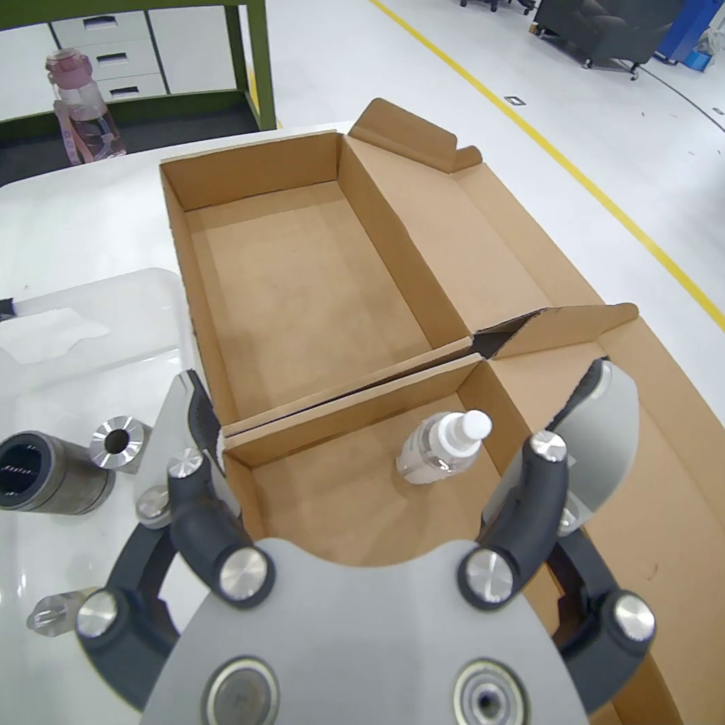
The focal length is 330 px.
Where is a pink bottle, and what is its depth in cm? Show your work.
Position in the image: (88, 129)
Edges: (56, 114), (102, 98)
Apparent span = √((102 − 56)² + (114 − 98)²) = 49 px
True span ≈ 9.4 cm
Distance from the camera = focal length × true span / apparent span = 330 × 9.4 / 49 = 63.3 cm
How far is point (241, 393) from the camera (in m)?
0.305
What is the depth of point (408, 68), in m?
1.971
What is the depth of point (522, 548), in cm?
6.5
